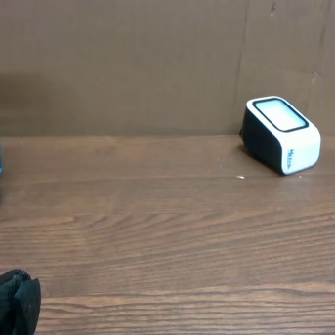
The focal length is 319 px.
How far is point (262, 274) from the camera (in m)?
0.319
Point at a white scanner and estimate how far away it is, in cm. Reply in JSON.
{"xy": [283, 134], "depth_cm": 47.5}
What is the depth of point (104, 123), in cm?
60.4
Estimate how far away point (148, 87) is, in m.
0.577
